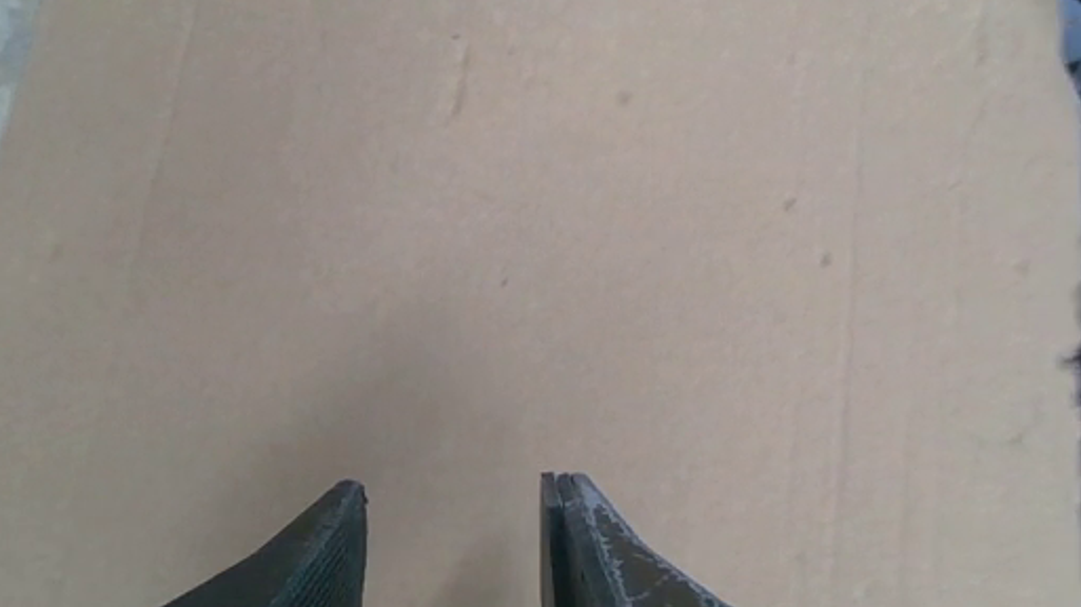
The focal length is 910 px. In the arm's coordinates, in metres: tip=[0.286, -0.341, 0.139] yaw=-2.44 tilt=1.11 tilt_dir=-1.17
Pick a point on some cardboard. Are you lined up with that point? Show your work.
Cardboard: pixel (540, 163)
Going straight down, the gripper lands at: (251, 495)
Error right in the picture ≈ 0.031 m
Error up in the picture ≈ 0.071 m
Picture right, in the arm's axes = (cos(yaw), sin(yaw)) = (cos(-2.44), sin(-2.44)) = (-0.764, -0.645)
Picture up, in the arm's axes = (-sin(yaw), cos(yaw)) = (0.645, -0.764)
Move = error right · picture right + error up · picture up = 0.031 · (-0.764, -0.645) + 0.071 · (0.645, -0.764) = (0.022, -0.074) m
Goal = tip + move = (0.286, -0.341) + (0.022, -0.074) = (0.308, -0.415) m
Distance to move = √(0.022² + (-0.074)²) = 0.077 m
Lined up (within 0.02 m)? 0.077 ≥ 0.02, so no
